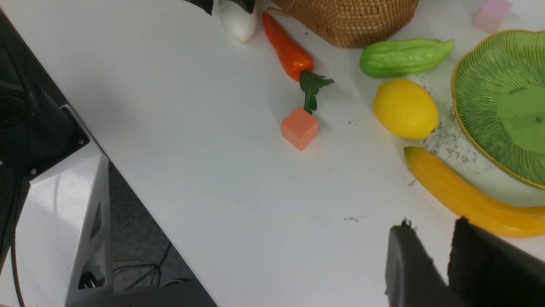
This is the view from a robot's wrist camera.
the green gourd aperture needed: 5 centimetres.
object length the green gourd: 12 centimetres.
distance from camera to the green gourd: 53 centimetres.
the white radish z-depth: 59 centimetres.
